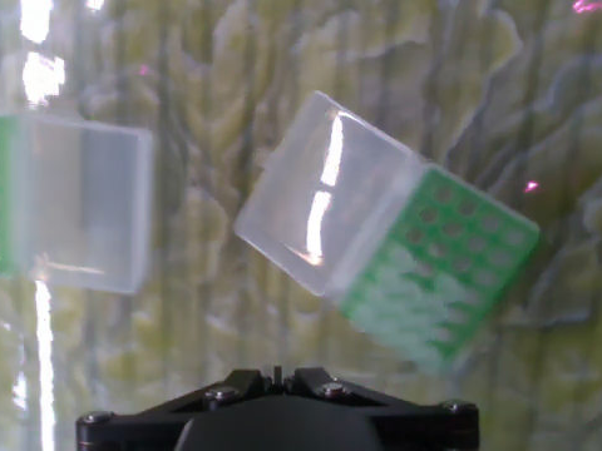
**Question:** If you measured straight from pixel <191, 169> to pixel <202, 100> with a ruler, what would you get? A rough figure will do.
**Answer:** 0.06 metres.

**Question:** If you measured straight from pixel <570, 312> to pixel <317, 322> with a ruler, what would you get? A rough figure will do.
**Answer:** 0.22 metres.

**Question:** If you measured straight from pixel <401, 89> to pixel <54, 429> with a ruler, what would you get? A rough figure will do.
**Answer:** 0.49 metres.

